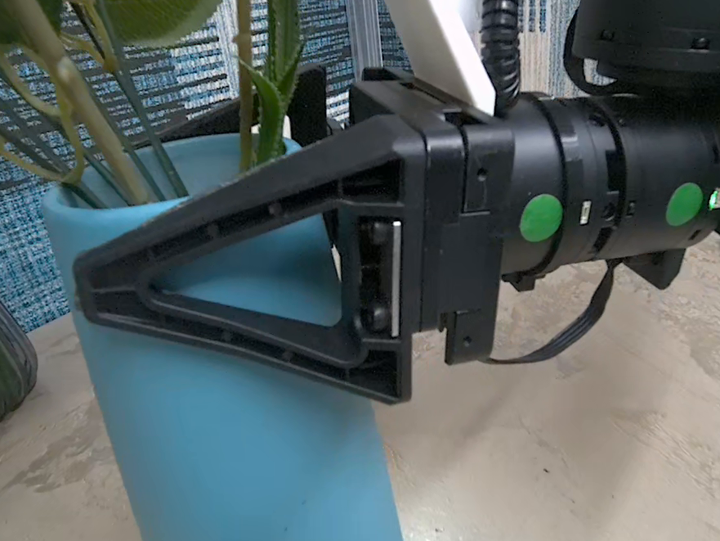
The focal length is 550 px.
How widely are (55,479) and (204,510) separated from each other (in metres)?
0.272

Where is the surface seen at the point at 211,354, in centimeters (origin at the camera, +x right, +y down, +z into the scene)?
(-3.9, 2.1, 15.2)

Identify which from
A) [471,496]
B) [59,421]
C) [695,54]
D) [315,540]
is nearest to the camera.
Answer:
[695,54]

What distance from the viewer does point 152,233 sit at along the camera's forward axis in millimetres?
130

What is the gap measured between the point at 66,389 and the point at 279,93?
0.402 m

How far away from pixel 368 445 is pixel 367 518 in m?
0.027

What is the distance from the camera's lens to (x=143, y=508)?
184mm

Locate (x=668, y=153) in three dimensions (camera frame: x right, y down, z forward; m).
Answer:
(0.102, -0.036, 0.171)

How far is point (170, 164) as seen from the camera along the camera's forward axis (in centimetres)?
17.7

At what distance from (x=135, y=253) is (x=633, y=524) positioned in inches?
11.34

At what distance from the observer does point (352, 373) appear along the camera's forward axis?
0.143 m

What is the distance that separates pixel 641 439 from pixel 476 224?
0.911 feet

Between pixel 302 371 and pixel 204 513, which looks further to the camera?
pixel 204 513

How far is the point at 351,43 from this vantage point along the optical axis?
86.8cm

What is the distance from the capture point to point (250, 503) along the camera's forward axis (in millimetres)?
170

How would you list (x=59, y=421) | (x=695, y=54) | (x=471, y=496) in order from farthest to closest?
1. (x=59, y=421)
2. (x=471, y=496)
3. (x=695, y=54)

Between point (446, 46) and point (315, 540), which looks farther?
point (315, 540)

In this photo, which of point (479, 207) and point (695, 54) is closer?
point (479, 207)

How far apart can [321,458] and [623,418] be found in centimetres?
26.5

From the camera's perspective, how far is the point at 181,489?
0.557 ft

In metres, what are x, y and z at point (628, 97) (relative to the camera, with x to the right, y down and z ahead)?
(0.092, -0.055, 0.179)

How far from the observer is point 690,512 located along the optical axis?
0.286 metres

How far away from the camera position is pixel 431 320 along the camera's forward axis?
0.461 feet
